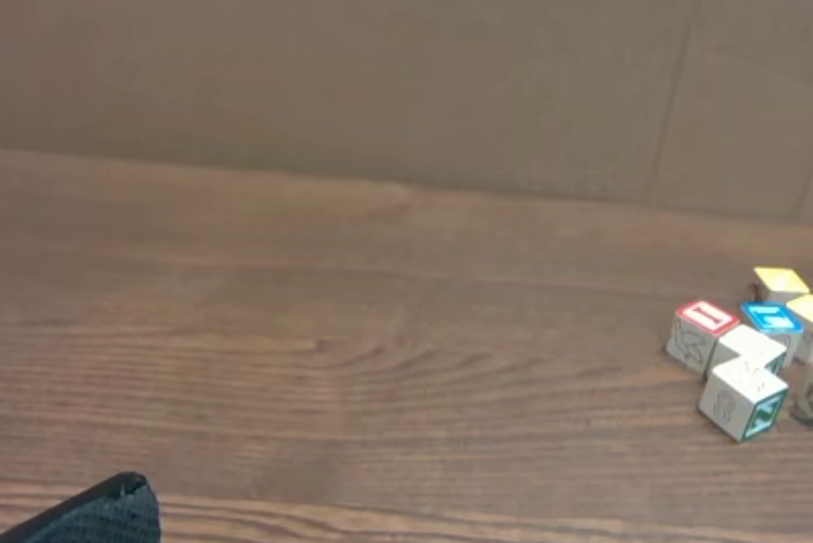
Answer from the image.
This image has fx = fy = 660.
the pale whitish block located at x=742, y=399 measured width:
0.041 m
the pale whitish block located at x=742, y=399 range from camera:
0.348 m
